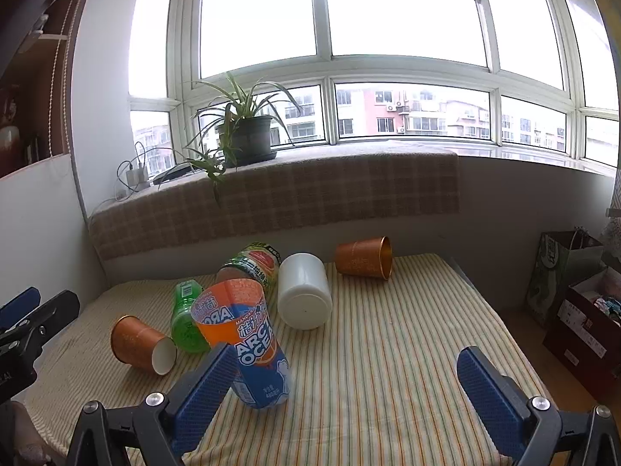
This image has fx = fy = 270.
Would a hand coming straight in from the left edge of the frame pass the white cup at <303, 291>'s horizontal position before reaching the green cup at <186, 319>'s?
no
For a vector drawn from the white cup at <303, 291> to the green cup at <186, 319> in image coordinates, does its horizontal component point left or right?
left
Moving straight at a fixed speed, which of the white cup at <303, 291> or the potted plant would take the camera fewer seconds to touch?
the white cup
